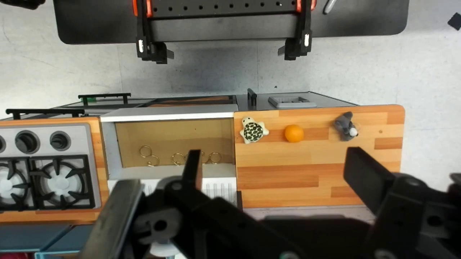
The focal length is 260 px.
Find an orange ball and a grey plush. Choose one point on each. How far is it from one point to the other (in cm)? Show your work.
Orange ball: pixel (294, 133), depth: about 61.1 cm
Grey plush: pixel (345, 126), depth: about 59.6 cm
Difference across the image: about 11.4 cm
Depth difference = 61.1 - 59.6 = 1.5 cm
Straight-line distance = sqrt(difference across the image^2 + depth difference^2) = sqrt(11.4^2 + 1.5^2) = 11.5 cm
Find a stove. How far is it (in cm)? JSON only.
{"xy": [61, 183], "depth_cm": 65.8}
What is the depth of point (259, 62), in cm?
116.5
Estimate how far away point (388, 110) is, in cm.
61.0
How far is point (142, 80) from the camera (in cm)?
120.2
